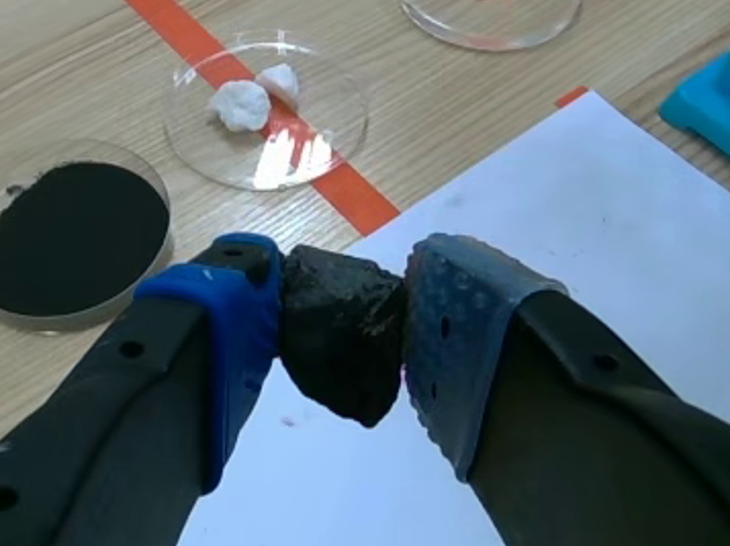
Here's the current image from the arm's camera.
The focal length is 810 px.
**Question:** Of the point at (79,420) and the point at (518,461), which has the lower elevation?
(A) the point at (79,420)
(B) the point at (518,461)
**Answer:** (B)

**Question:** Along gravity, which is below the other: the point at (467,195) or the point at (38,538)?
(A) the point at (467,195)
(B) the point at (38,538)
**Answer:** (A)

